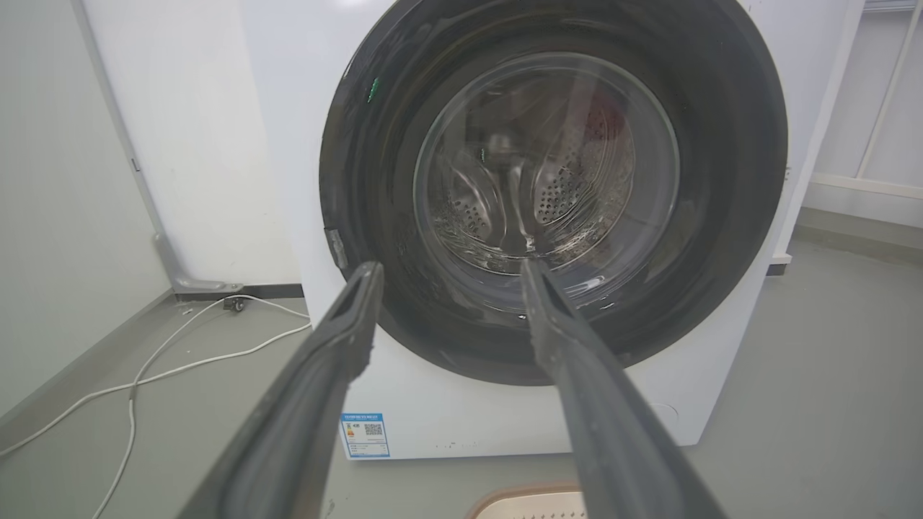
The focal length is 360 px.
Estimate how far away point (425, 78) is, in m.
0.34
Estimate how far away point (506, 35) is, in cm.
32.4
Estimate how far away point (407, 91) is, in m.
0.34
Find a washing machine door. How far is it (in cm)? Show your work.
Position in the image: (727, 181)
Edges: (320, 193), (779, 193)
Size in pixels = 779 - 320 = 459 px
Real size ≈ 48.5 cm
Distance from the camera = focal length · real size / size in pixels = 360 · 48.5 / 459 = 38.0 cm
